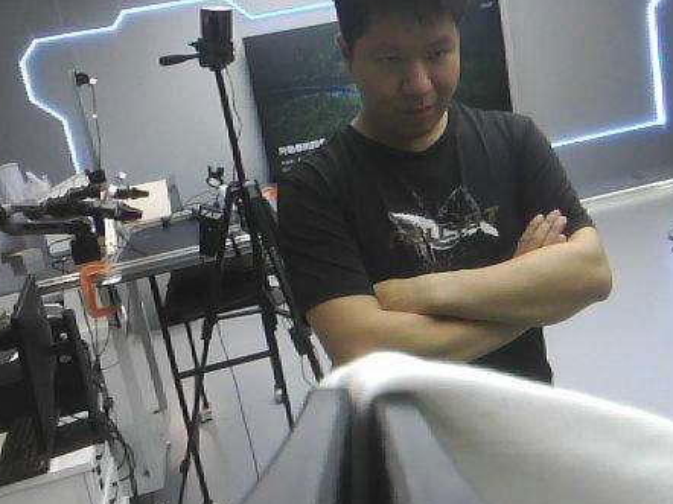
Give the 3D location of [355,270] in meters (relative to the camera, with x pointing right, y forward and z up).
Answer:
(0.023, 0.914, -0.022)

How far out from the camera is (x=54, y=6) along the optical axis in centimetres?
464.2

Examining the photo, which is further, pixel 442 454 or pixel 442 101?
pixel 442 101

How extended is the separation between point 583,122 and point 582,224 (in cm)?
441.1

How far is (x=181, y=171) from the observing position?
4.83 metres

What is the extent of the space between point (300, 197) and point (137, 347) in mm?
2347

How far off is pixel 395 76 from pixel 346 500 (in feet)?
2.60

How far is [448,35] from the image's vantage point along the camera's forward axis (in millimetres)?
831

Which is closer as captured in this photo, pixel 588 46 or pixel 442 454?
pixel 442 454

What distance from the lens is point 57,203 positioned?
2615mm

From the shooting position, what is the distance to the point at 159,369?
333.5 centimetres

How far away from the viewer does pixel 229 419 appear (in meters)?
3.54

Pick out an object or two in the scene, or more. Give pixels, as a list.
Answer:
- T-shirt [609,494]

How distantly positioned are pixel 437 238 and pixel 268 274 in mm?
1503

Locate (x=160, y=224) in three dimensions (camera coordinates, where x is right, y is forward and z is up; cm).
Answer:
(-69.1, 298.9, 10.9)

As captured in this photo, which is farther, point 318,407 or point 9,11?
point 9,11

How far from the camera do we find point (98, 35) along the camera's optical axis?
4652 millimetres

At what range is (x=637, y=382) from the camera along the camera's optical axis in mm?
2954
